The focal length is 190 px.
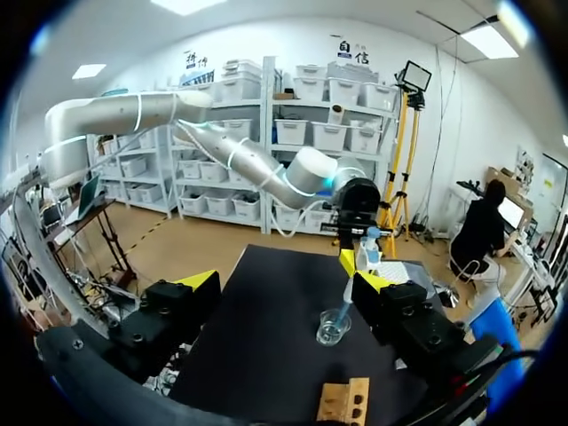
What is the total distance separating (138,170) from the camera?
2.242m

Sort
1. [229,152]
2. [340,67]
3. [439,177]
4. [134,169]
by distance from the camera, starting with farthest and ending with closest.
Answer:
1. [134,169]
2. [439,177]
3. [340,67]
4. [229,152]

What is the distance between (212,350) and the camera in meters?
0.307

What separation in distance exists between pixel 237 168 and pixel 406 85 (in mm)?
1477

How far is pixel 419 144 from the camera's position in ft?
5.841

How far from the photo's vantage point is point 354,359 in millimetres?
297

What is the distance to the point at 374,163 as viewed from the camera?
6.571ft

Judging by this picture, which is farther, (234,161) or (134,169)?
(134,169)

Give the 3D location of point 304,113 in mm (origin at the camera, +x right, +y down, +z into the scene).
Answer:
(185, -1004, 1821)

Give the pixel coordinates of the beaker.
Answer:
[333, 327]

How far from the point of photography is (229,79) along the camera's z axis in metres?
1.384

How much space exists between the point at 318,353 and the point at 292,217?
1.661 metres

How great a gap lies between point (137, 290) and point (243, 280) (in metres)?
1.400

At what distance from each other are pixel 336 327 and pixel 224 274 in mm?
1355

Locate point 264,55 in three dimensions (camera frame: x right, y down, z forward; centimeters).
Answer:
(-26.4, -177.6, 165.2)

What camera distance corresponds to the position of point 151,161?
2.428 m

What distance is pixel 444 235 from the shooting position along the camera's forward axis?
1.974m

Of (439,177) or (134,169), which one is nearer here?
(439,177)
